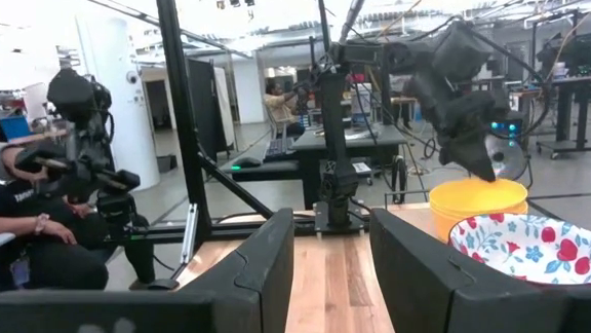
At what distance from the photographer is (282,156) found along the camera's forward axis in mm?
1463

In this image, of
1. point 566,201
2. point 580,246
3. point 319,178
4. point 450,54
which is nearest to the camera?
point 580,246

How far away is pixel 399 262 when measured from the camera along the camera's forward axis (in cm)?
8.1

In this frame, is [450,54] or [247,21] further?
[247,21]

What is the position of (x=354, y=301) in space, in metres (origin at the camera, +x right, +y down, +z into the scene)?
(0.104, 0.238, 0.587)

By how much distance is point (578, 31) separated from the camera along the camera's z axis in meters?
4.328

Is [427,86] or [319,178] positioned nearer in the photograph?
[427,86]

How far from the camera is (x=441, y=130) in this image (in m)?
0.502

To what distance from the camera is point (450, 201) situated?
0.465 metres

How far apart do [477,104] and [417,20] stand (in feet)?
15.693

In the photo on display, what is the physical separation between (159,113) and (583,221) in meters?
5.420

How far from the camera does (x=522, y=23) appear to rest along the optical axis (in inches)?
177.72

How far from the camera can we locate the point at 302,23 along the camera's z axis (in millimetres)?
5018

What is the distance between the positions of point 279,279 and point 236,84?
206.68 inches

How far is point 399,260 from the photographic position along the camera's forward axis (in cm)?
8.1

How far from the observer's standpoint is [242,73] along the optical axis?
5.061 metres

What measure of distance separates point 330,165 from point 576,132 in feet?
16.871

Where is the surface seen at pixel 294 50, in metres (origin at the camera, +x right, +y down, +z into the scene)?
(-0.008, -1.779, 5.098)

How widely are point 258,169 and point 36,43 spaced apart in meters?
4.099

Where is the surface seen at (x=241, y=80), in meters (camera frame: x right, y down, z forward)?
(-0.824, -1.311, 5.078)

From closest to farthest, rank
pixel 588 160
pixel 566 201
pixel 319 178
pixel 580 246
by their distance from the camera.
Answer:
pixel 580 246 < pixel 319 178 < pixel 566 201 < pixel 588 160

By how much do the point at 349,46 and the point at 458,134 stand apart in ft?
1.021

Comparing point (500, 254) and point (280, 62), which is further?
point (280, 62)
